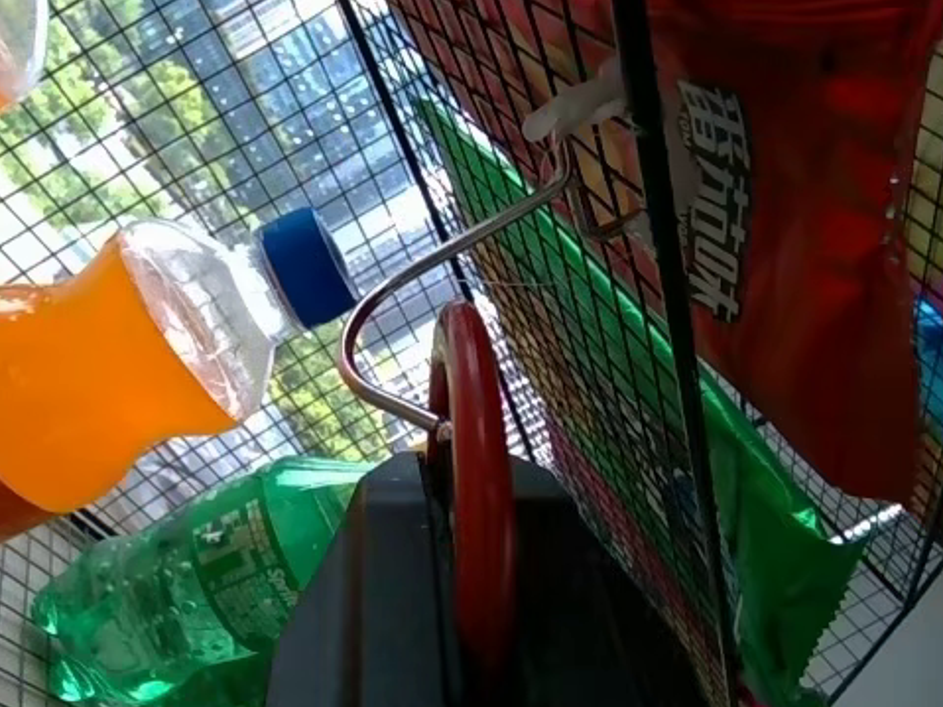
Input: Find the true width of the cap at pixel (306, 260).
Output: 16 mm
